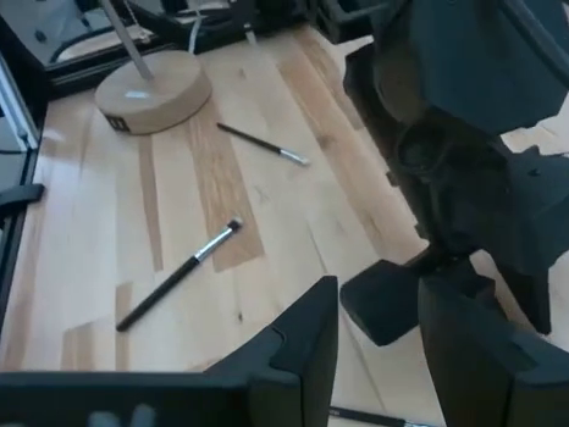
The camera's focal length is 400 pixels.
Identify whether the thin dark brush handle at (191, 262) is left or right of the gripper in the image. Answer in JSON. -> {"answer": "left"}
